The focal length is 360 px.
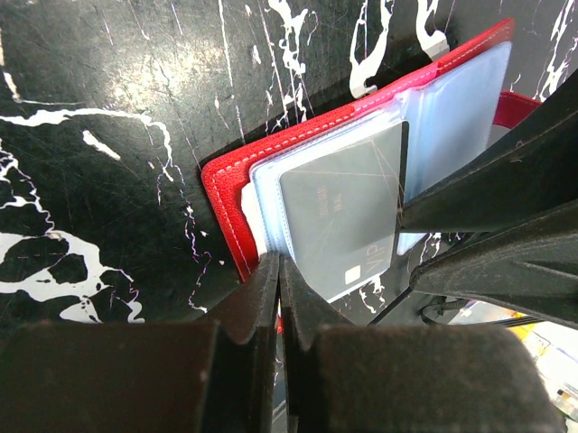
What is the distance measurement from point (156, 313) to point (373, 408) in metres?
0.114

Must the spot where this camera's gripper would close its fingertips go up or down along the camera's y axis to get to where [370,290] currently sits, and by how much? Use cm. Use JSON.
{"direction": "down", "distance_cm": 2.9}

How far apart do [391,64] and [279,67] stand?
0.057m

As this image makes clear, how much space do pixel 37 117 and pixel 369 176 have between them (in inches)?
4.23

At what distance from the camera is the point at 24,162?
8.3cm

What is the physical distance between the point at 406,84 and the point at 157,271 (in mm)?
114

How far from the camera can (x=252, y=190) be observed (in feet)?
0.393

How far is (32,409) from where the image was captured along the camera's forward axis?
29 millimetres

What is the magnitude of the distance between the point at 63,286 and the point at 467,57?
168 mm

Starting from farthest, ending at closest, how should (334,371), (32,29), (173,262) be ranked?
(173,262), (32,29), (334,371)

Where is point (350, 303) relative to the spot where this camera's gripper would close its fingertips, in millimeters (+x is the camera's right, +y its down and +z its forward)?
(45, 35, 73)

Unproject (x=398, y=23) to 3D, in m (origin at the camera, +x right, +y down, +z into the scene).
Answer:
(0.045, -0.076, 0.136)

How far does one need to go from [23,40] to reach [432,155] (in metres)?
0.146

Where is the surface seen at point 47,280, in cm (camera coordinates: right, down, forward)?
(-6.6, 1.7, 9.9)

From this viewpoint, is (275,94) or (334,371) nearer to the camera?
(334,371)

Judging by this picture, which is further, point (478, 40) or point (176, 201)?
point (478, 40)

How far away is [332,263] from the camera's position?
0.517 ft

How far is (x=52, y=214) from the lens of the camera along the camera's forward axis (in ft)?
0.301

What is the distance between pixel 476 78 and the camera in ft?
0.479

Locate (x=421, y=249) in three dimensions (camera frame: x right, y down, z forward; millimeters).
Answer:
(99, 21, 252)

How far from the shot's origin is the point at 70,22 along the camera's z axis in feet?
0.249

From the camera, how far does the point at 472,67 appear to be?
0.141 metres

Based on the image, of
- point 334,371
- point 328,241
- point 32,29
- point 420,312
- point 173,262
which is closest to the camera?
point 334,371

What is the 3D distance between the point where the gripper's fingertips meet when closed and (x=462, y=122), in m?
0.103

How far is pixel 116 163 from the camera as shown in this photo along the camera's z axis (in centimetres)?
9.6

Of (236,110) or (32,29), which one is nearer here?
(32,29)

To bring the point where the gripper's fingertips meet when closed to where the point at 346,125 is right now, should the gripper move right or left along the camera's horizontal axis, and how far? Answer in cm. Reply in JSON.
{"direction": "right", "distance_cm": 2.4}
